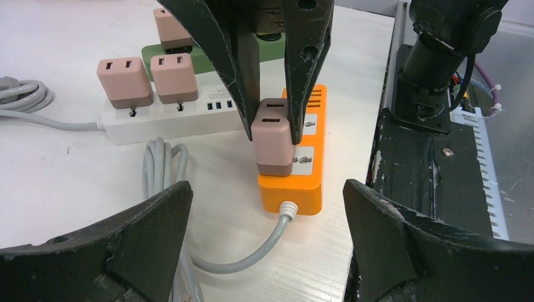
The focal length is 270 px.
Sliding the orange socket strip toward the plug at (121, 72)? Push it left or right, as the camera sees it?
left
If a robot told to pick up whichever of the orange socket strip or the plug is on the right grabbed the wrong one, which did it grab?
the plug
